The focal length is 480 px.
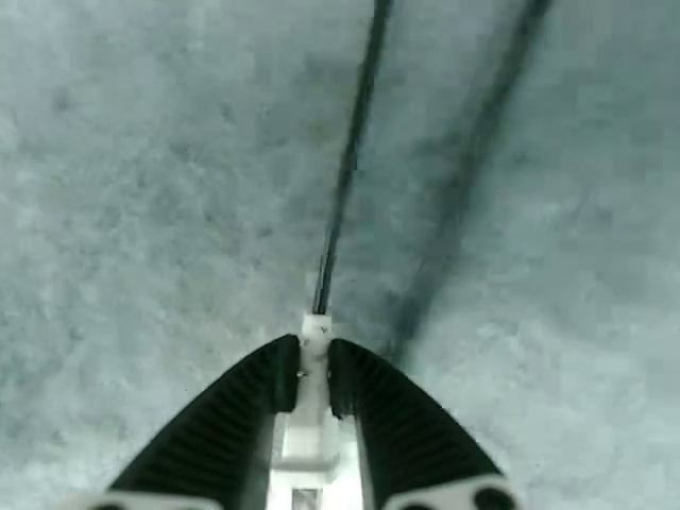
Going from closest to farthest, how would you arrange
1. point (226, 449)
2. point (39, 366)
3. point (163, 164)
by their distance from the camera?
point (226, 449), point (163, 164), point (39, 366)

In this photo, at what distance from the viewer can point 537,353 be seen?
5.38 inches

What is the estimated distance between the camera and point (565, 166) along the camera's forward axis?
0.12m

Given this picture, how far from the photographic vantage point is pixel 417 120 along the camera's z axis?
0.11 m

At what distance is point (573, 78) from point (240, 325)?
0.10m

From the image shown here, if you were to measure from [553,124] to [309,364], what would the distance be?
81 mm

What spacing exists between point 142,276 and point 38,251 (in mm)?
25

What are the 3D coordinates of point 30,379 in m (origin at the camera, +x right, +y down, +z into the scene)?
(-0.090, 0.035, 0.135)

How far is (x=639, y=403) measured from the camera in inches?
5.71

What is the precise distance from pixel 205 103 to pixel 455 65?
5.6cm

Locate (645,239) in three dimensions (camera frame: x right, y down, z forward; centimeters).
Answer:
(7.5, -0.4, 12.4)

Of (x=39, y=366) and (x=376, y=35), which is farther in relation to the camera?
(x=39, y=366)

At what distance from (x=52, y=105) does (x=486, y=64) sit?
96mm

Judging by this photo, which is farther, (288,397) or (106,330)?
(106,330)

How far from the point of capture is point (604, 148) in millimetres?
114

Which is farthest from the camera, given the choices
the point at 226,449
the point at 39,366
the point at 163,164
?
the point at 39,366

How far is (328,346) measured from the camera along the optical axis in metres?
0.12

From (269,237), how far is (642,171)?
0.303 ft

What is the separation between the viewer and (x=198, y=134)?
0.360ft

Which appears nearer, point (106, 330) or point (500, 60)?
point (500, 60)

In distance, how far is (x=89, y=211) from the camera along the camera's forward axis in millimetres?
116

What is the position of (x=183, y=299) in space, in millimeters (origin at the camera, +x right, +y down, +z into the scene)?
(-44, 11, 126)

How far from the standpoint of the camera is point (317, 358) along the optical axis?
118 mm
